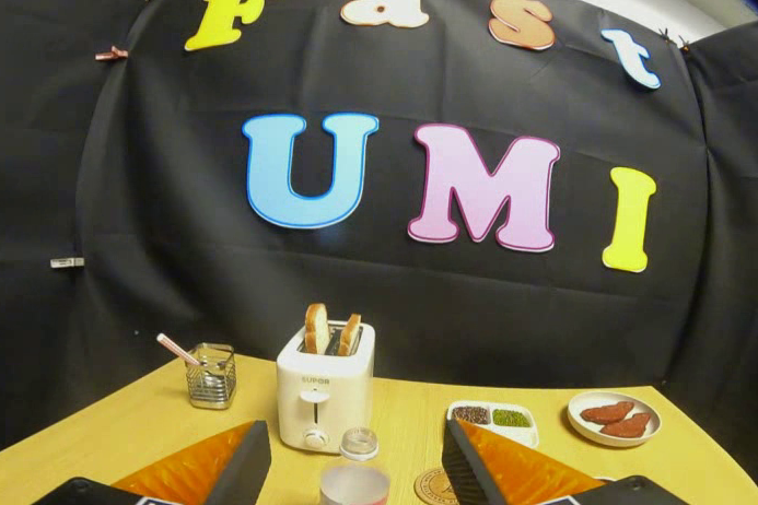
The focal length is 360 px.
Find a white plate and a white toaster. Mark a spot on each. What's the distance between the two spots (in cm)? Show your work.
White plate: at (591, 398), depth: about 57.8 cm
White toaster: at (324, 382), depth: about 41.8 cm
Gap in the image plane: about 51.4 cm
Depth gap = 57.8 - 41.8 = 16.0 cm
Distance = sqrt(gap in the image plane^2 + depth gap^2) = sqrt(51.4^2 + 16.0^2) = 53.8 cm
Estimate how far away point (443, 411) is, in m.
0.593
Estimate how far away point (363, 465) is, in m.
0.242
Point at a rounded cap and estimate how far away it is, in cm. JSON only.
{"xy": [358, 442], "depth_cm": 24.4}
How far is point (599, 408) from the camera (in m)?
0.536
